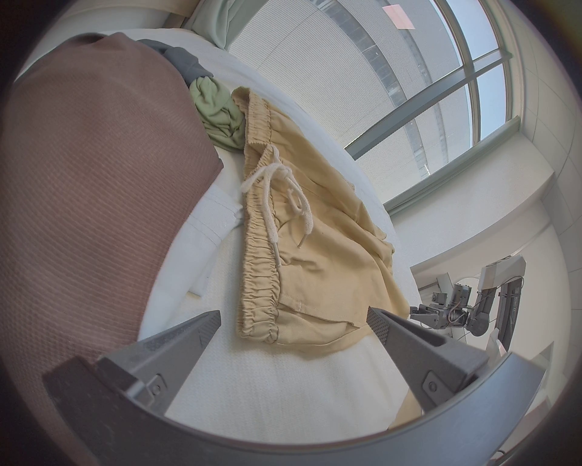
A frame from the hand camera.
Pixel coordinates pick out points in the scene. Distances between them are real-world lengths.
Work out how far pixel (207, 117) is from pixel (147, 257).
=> 169 mm
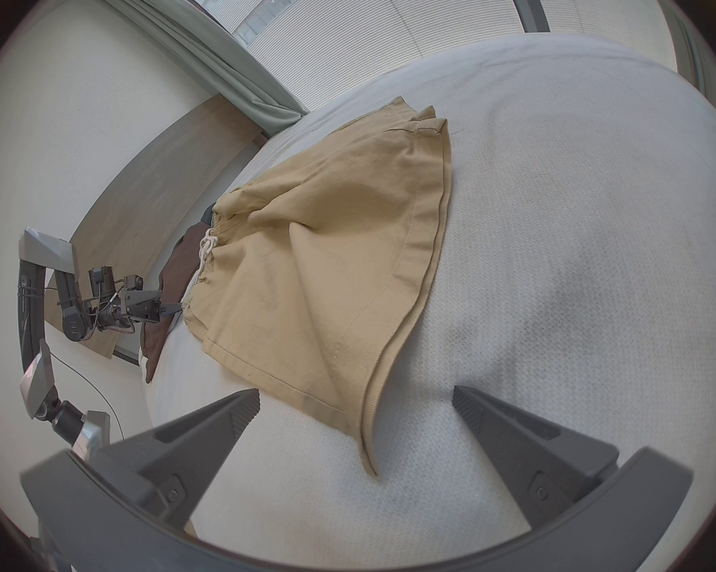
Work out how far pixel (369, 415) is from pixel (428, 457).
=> 32 mm
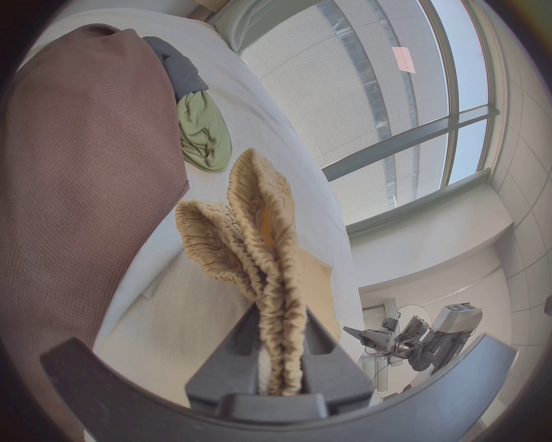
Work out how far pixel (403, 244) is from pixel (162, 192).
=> 2346 mm
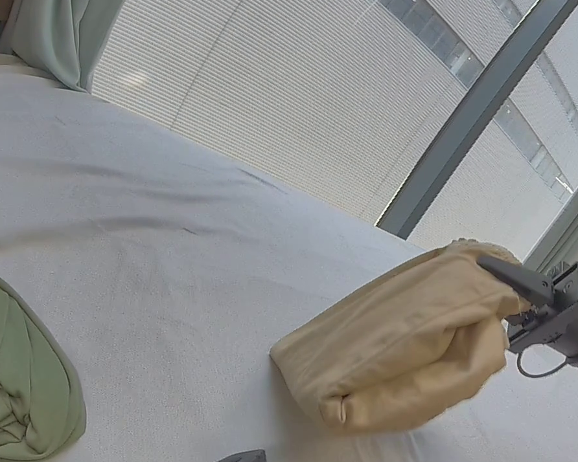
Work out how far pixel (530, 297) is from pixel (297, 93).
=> 1172 mm
